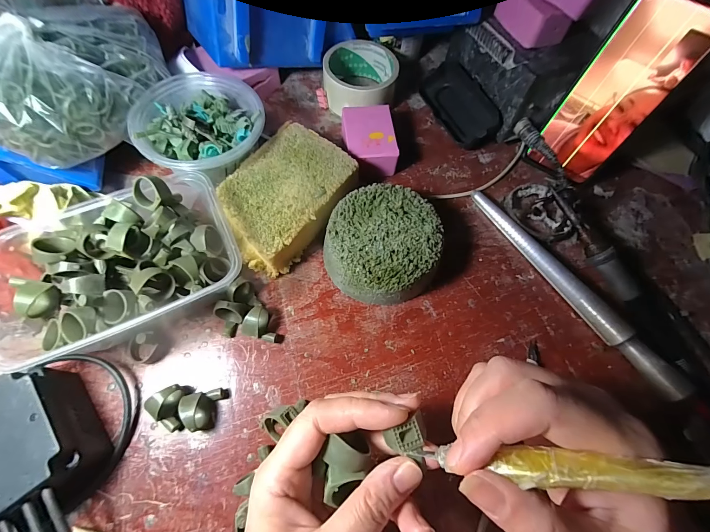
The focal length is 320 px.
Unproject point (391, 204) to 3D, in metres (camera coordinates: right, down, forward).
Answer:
(0.032, -0.055, 0.283)

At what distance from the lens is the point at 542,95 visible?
0.320 meters

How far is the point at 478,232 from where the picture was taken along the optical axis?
0.327 metres

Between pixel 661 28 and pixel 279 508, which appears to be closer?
pixel 279 508

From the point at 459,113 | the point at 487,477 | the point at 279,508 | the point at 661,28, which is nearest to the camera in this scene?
the point at 487,477

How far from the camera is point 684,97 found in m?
0.364

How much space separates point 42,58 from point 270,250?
225 millimetres

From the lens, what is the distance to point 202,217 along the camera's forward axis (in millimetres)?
294

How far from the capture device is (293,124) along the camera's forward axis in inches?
12.44

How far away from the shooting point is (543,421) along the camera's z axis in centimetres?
12.3

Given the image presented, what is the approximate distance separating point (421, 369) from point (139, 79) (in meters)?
0.360

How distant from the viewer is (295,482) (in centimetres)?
15.8

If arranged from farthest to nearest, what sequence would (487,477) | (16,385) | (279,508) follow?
1. (16,385)
2. (279,508)
3. (487,477)

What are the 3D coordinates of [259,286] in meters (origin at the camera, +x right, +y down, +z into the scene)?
(-0.090, 0.019, 0.295)

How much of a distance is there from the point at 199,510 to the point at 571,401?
0.252 meters

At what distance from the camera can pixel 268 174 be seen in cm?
29.2

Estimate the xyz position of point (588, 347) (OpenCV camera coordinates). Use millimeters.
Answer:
(211, 74, 285)

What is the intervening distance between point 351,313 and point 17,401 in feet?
0.763

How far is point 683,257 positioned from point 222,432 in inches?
18.37

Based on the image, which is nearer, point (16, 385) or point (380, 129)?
point (16, 385)

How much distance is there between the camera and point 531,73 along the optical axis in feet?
0.970

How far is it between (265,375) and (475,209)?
0.266m
